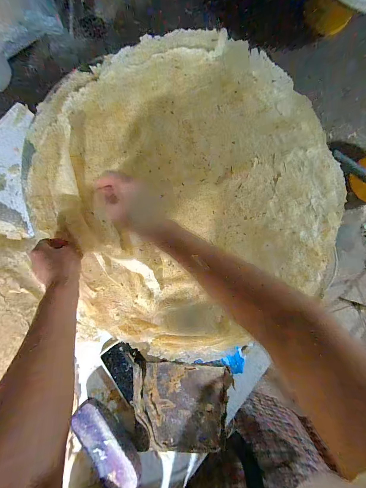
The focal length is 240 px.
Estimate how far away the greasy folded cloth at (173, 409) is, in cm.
46.0
